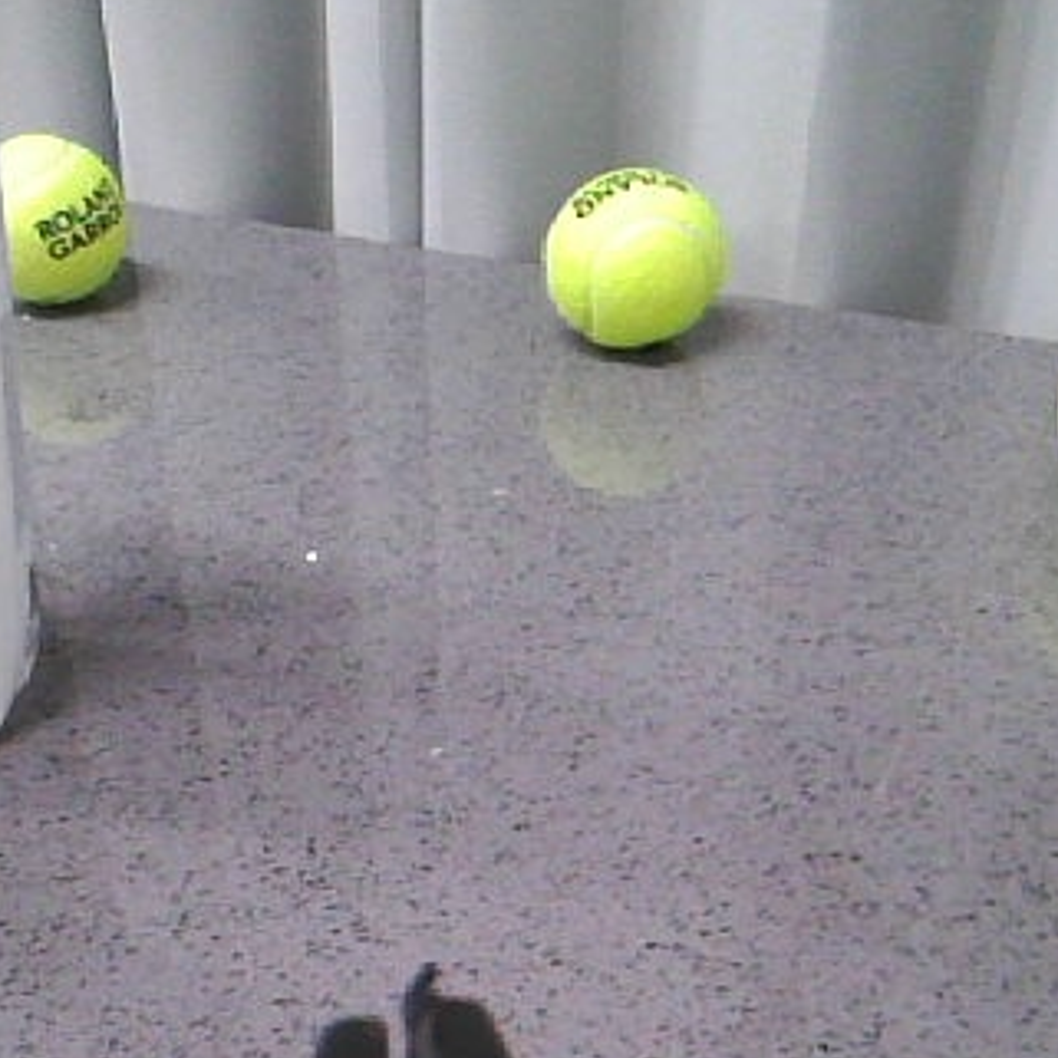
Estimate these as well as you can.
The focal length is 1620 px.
the ball near (634,248), width
Answer: Something like 6.8 cm.
Work out how far the ball near (634,248) is from the camera's viewpoint.
Answer: Depth: 59.8 cm.
